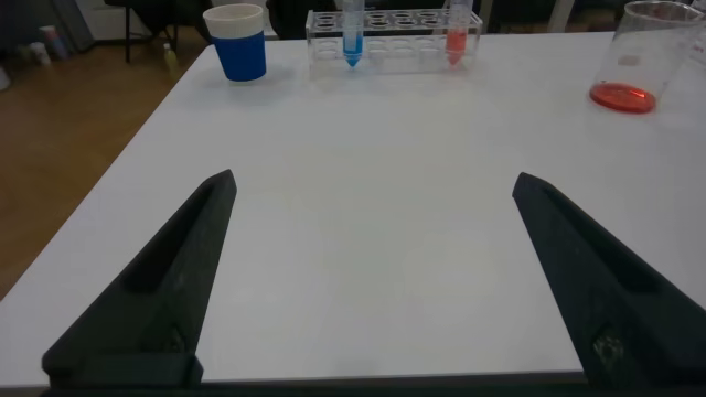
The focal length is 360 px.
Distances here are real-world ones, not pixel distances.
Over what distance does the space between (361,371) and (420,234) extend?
12.1 cm

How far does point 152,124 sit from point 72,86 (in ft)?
7.852

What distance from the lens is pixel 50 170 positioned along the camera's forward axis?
1582 mm

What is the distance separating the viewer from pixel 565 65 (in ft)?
1.750

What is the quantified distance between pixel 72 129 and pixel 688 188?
2.338 metres

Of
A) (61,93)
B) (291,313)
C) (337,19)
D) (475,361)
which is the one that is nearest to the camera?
(475,361)

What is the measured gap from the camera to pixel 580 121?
416mm

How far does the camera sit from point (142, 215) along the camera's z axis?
0.320 m

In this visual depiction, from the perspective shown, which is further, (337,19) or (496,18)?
(496,18)

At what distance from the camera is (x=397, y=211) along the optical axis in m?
0.316

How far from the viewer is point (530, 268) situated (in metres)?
0.267

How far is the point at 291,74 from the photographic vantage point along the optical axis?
0.531 m

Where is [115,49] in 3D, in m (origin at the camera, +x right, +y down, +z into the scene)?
(-1.754, -1.124, 2.670)

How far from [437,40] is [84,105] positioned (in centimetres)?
219.3

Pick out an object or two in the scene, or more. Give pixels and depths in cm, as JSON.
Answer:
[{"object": "blue tube", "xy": [352, 28], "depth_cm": 47.3}]

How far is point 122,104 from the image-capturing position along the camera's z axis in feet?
6.634

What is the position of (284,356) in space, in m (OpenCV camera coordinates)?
(-0.040, 0.101, 0.224)

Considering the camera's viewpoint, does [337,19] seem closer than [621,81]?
No
